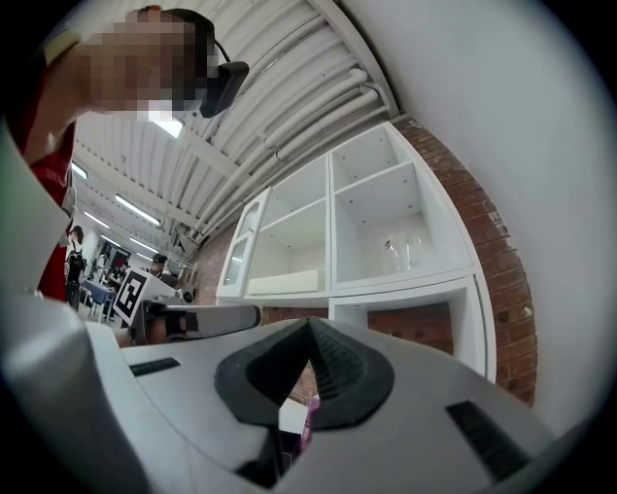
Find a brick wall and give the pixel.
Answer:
(492, 251)

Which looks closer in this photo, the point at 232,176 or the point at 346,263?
the point at 346,263

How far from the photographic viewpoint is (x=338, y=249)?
379mm

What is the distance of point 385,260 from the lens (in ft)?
1.668

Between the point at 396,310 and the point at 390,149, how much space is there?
68.2 cm

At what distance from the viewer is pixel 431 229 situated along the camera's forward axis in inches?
14.82

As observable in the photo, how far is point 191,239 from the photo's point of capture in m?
2.935

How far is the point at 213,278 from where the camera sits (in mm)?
1831

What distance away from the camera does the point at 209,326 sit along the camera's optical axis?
11.4 cm

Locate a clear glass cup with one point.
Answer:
(404, 253)

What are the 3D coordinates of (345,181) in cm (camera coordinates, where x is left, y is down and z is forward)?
(-16.9, -30.0, 62.7)

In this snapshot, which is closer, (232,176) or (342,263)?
(342,263)

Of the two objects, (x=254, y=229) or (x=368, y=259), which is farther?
(x=254, y=229)

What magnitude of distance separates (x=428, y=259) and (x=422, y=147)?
2.438ft

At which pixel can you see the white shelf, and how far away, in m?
[330, 231], 0.408 m

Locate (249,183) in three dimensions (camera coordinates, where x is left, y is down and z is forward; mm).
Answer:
(681, -731, 1540)

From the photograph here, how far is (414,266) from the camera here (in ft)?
1.420

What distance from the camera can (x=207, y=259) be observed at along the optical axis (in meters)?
2.453

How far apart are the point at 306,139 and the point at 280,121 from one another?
520mm

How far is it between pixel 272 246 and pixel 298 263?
0.543ft
